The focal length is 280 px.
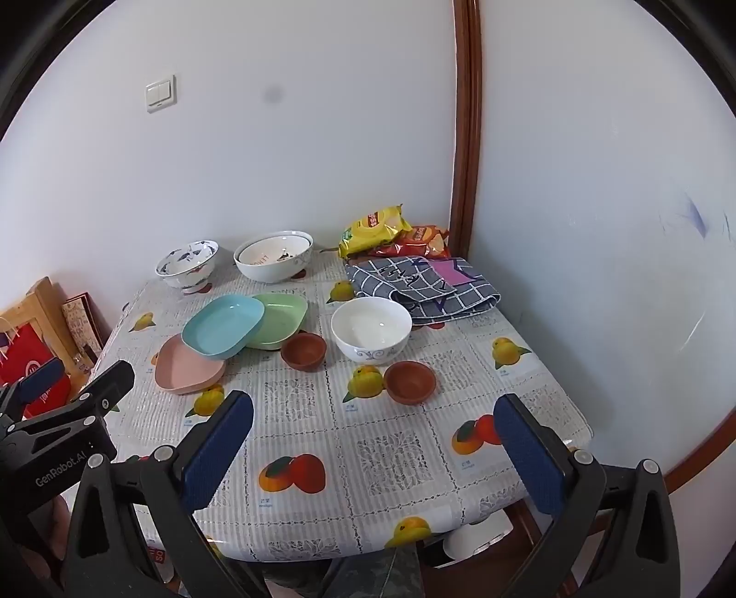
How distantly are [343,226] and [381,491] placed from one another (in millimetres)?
667

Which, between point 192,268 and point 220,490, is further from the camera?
point 192,268

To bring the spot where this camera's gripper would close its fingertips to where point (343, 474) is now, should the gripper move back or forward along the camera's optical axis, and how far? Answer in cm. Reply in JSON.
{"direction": "forward", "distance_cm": 16.7}

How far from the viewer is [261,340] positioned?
1.536 feet

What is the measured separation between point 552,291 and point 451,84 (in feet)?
2.015

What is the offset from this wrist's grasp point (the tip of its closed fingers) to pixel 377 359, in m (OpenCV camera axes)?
(0.004, 0.030, 0.272)

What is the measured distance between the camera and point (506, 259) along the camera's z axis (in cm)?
66.6

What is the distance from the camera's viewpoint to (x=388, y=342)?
460 millimetres

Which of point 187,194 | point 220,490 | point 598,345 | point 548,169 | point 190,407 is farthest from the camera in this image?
point 187,194

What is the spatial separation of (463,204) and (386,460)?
720 mm

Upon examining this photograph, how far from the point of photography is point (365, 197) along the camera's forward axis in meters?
0.733

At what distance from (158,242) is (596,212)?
3.454 ft

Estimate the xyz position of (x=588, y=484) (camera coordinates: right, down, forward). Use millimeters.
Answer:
(60, 48, 51)

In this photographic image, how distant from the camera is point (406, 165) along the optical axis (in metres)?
0.705

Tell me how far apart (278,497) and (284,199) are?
672 mm

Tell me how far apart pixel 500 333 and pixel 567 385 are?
0.221 metres

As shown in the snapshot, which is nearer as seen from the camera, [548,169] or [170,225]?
[548,169]

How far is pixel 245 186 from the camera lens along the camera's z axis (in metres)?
0.629

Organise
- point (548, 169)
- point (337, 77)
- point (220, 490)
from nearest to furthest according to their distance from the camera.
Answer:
point (220, 490), point (548, 169), point (337, 77)

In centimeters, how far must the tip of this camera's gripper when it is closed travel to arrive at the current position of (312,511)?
23.6

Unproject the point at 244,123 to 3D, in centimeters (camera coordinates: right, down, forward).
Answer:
(-31.8, -46.7, 53.0)

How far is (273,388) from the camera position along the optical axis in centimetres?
39.5

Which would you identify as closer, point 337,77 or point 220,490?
point 220,490

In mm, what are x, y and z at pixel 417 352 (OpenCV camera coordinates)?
(71, 64, 459)

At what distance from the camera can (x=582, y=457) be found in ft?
0.203

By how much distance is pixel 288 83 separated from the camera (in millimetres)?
495

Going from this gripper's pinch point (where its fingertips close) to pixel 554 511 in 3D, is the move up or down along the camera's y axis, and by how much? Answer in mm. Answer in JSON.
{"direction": "down", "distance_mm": 22}
